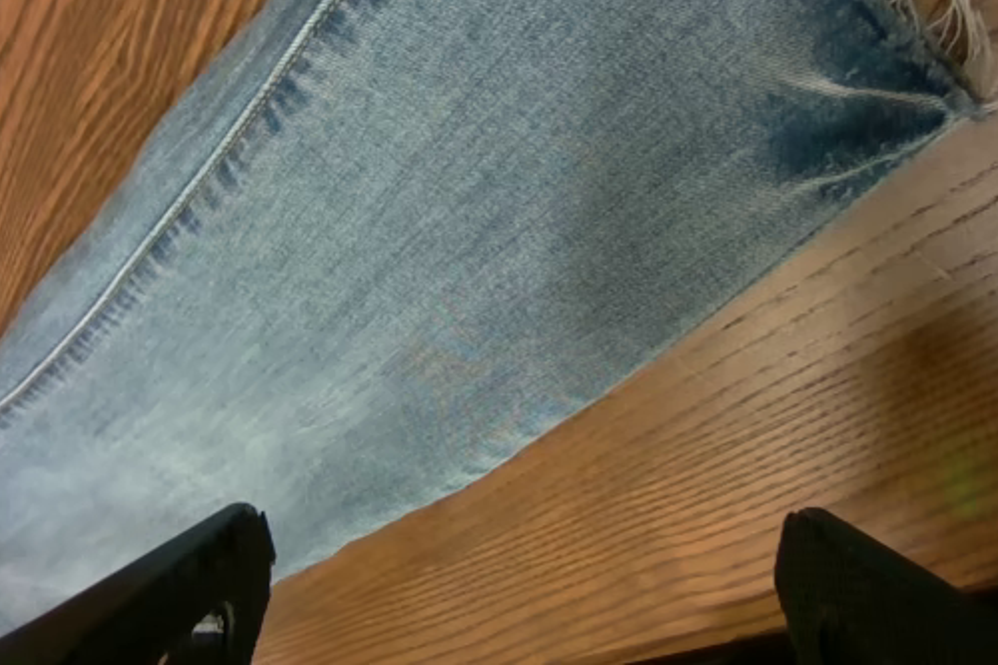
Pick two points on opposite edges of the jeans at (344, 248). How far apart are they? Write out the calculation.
Real size: about 14.9 cm
Opposite edges: (209, 70), (504, 458)
Apparent size = sqrt((504 - 209)^2 + (458 - 70)^2) = 487 px
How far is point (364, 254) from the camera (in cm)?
20.3
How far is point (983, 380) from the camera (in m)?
0.161
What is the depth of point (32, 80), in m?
0.208
